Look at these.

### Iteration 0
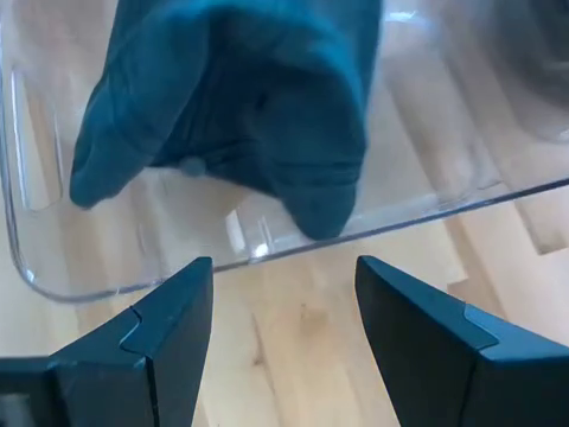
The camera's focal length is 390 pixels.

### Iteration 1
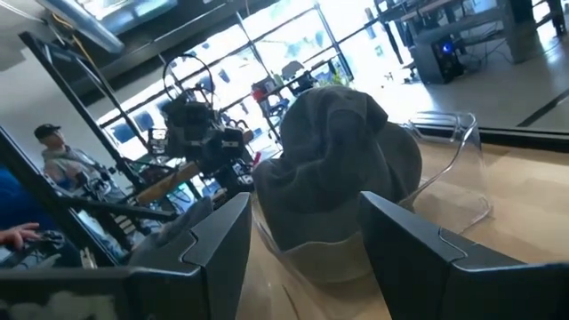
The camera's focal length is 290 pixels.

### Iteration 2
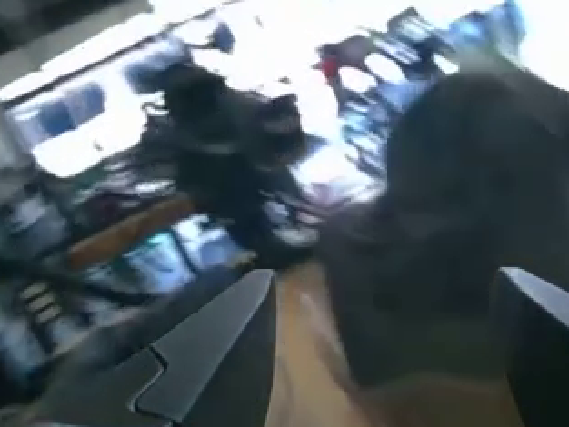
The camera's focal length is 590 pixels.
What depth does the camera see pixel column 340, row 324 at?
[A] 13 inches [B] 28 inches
[A] 13 inches

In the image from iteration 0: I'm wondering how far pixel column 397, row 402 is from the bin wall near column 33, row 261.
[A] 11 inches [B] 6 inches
[A] 11 inches

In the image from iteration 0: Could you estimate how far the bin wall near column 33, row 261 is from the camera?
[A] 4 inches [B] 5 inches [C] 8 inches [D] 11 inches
[D] 11 inches

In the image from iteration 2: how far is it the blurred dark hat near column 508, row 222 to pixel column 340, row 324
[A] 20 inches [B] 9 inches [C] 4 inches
[C] 4 inches

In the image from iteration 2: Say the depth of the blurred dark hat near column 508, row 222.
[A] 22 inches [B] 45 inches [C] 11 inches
[C] 11 inches

